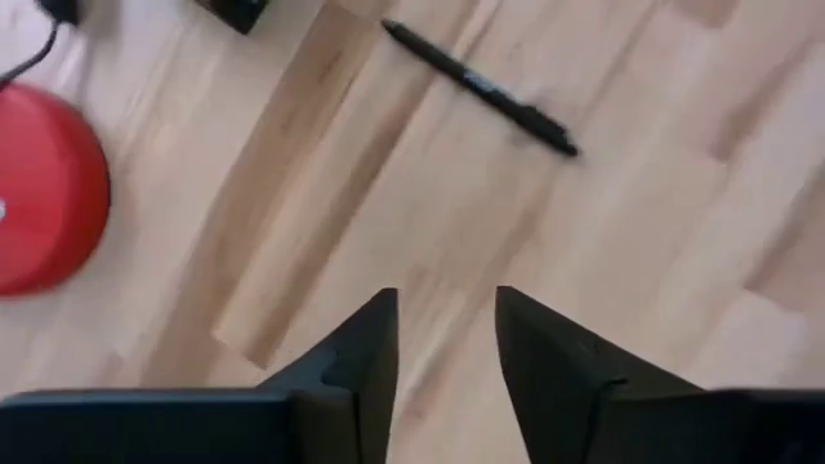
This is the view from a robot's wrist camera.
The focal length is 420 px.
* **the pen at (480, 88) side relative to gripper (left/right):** right
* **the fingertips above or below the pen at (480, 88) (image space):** below
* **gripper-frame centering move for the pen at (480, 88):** right 1.1in, then up 2.1in
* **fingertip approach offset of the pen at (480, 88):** 6.7in
